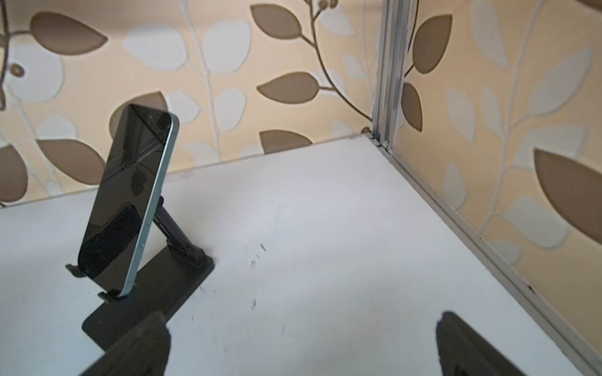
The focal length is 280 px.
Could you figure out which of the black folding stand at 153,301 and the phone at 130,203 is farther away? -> The black folding stand
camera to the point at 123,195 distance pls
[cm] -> 24.3cm
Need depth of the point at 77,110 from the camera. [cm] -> 42.0cm
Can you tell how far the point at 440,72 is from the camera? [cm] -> 40.2cm
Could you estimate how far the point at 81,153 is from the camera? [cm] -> 45.6cm
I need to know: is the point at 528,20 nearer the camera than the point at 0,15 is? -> Yes
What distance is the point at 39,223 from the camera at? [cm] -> 40.6cm
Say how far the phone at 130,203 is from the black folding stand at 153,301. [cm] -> 10.9cm
